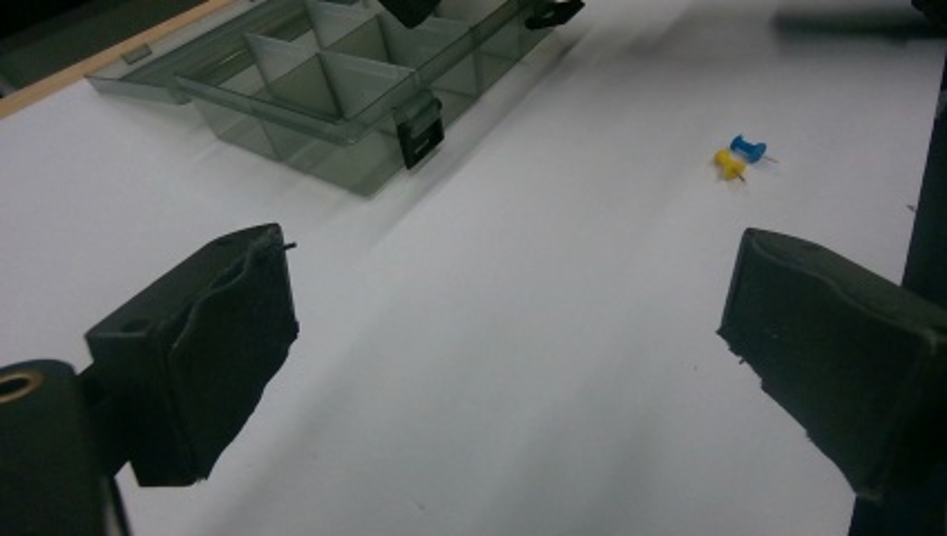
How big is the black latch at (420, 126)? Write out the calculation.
Real span ≈ 2.8 cm
Opposite edges: (415, 96), (426, 153)
Span in pixels = √((426 − 415)² + (153 − 96)²) = 58 px
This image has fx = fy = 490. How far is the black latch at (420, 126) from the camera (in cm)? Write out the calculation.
Depth = focal length × real span ÷ span in pixels = 490 × 2.8 ÷ 58 = 23.7 cm
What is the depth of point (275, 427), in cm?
16.1
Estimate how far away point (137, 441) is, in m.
0.07
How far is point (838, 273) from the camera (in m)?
0.07
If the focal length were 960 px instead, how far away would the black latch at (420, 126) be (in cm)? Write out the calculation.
Depth = focal length × real span ÷ span in pixels = 960 × 2.8 ÷ 58 = 46.3 cm
